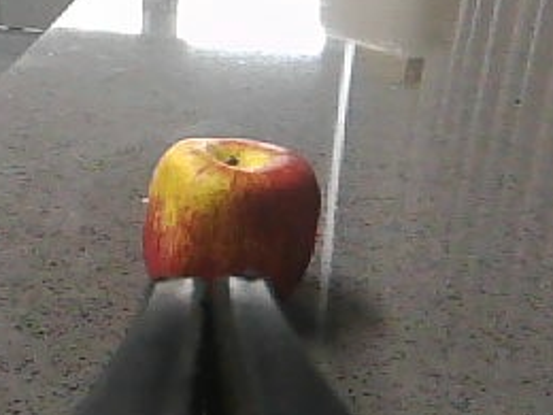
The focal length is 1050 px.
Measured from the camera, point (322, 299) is 0.451 m away.
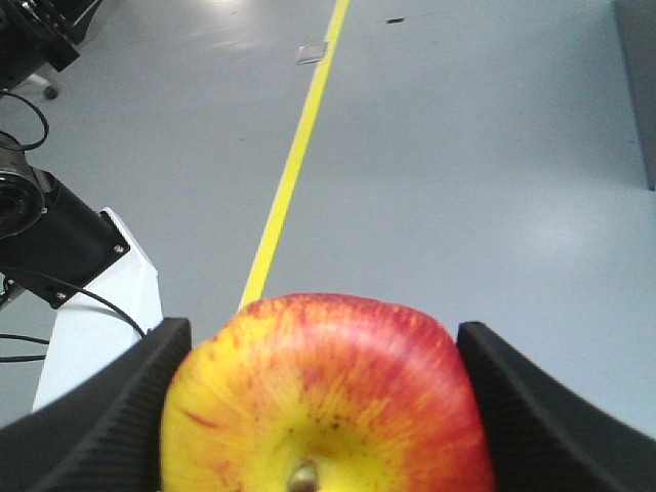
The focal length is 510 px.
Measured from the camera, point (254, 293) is 1.457 m away.
